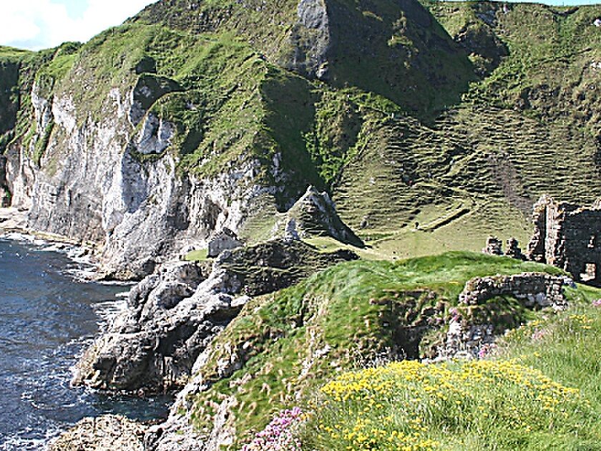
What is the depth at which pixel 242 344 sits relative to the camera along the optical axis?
2128 centimetres

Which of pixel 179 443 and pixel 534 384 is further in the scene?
pixel 179 443

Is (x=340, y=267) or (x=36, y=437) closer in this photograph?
(x=340, y=267)

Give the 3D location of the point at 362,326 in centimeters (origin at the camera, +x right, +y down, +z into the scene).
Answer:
(169, 278, 1921)

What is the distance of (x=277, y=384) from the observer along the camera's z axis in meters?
19.1

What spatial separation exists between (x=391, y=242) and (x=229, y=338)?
44018mm

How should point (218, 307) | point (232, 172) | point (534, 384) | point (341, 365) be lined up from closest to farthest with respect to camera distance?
point (534, 384) → point (341, 365) → point (218, 307) → point (232, 172)

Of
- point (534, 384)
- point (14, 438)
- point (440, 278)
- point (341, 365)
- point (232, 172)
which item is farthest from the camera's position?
point (232, 172)

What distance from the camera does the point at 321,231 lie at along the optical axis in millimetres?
55262

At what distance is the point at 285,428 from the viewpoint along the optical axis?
13.8 metres

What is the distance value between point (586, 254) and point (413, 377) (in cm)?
2351

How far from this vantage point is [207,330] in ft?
121

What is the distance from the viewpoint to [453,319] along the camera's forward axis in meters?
19.2

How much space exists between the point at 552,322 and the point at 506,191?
5866cm

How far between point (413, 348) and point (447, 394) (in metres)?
7.43

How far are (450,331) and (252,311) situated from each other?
7.37m

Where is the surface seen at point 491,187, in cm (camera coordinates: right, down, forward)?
(2015, -396, 7463)

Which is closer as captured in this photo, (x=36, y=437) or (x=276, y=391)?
(x=276, y=391)

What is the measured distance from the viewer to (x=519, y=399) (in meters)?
11.6

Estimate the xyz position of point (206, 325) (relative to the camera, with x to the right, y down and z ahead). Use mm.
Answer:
(-5039, 5344, 37033)

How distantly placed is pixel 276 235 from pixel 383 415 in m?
43.0

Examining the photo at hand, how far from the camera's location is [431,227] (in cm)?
6771

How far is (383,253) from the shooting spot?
56437 mm
